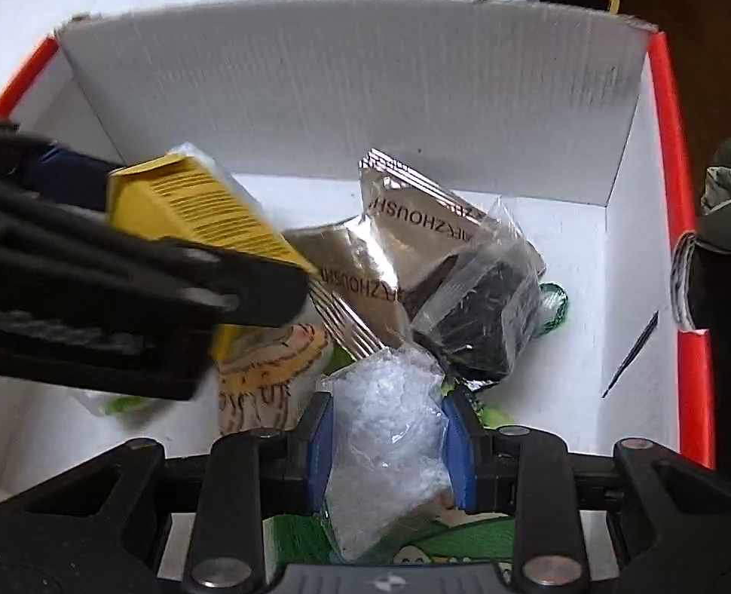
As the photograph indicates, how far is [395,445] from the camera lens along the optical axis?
14.0cm

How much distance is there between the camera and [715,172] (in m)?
0.596

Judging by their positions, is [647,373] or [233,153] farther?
[233,153]

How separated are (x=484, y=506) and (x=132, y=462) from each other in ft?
0.203

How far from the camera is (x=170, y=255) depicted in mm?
109

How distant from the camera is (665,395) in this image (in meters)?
0.129

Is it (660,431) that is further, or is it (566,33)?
(566,33)

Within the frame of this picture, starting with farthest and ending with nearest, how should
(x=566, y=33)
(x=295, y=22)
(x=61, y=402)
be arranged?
(x=61, y=402), (x=295, y=22), (x=566, y=33)

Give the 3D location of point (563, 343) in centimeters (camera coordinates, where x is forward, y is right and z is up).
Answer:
(23.2, 8.5, -2.0)

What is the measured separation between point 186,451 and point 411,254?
12.7 cm

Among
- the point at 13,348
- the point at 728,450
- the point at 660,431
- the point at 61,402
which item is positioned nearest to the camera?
the point at 13,348

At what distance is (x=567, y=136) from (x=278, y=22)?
5.21 inches

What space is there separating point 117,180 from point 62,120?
0.388ft

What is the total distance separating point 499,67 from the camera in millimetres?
206

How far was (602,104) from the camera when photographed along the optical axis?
20.6 cm

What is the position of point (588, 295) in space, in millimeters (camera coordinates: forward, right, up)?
(240, 100, 0)

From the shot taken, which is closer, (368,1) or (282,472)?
(282,472)

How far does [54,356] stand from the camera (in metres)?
0.082

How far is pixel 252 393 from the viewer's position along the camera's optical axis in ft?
0.678

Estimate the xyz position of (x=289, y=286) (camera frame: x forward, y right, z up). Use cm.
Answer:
(14.8, -2.0, 0.3)

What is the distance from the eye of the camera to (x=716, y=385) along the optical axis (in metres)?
0.503

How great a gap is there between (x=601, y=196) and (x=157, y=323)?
0.224 meters

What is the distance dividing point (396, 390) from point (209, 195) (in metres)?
0.089
